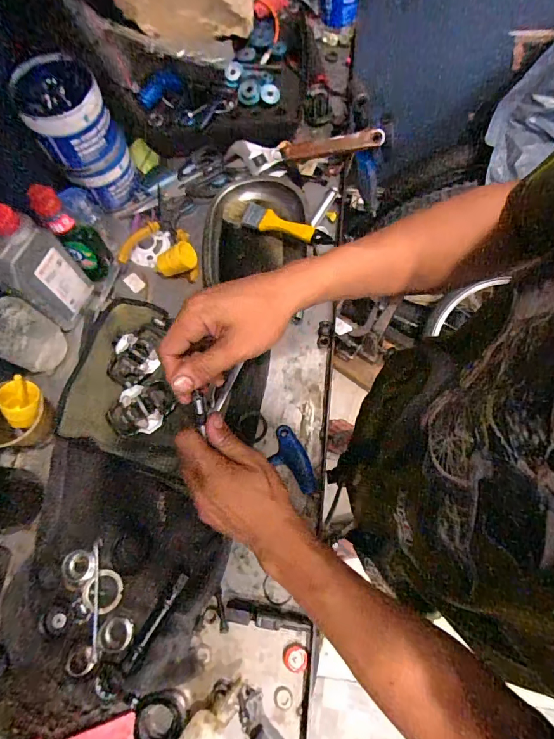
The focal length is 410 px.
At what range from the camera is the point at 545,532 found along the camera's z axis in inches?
9.25

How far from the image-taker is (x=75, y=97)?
533mm

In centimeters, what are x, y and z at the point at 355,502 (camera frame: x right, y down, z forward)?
(9.7, 16.5, 51.2)

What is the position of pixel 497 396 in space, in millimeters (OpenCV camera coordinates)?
(143, 17, 265)

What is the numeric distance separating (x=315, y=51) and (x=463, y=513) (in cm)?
78.3

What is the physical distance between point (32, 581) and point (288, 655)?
30.9 cm

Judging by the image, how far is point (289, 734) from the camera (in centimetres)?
43.9

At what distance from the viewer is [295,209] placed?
623 mm

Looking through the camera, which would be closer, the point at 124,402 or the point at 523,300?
the point at 523,300

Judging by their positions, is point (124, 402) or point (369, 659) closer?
point (369, 659)

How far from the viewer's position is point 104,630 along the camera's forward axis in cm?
46.4

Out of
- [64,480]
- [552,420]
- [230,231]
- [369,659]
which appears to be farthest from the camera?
[230,231]

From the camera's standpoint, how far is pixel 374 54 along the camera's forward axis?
0.858m

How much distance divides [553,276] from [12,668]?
64.2cm

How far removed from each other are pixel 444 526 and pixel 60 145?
0.601 metres

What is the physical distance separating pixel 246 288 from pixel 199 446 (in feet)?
0.482

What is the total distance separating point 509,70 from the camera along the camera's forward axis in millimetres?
885

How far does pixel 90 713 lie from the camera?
17.52 inches

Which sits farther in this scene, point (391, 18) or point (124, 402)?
point (391, 18)

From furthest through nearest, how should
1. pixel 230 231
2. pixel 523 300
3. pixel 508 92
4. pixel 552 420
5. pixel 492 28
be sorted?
pixel 508 92, pixel 492 28, pixel 230 231, pixel 523 300, pixel 552 420

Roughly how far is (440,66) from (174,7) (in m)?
0.616

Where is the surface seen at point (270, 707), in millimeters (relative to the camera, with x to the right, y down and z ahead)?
(-7, 363, 447)

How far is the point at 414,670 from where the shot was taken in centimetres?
30.5
